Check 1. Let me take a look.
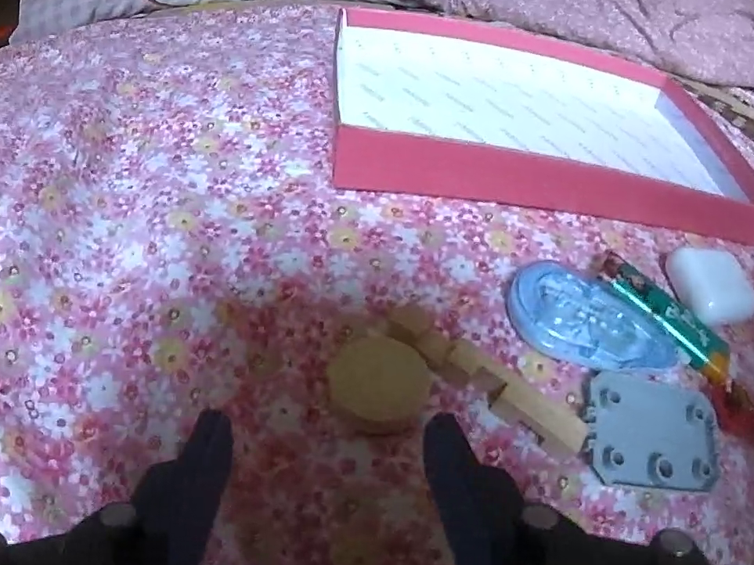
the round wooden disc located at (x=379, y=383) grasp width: 3.3 cm
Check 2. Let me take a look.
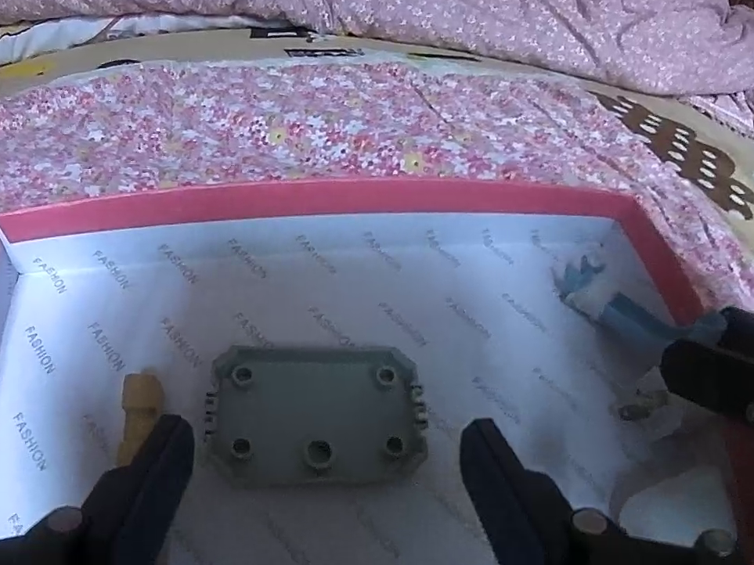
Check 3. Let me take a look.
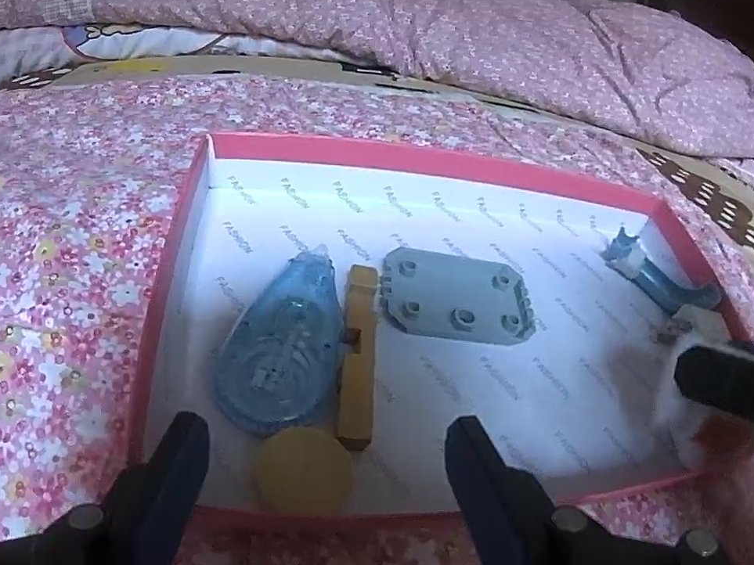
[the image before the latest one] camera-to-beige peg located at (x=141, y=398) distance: 13.6 cm
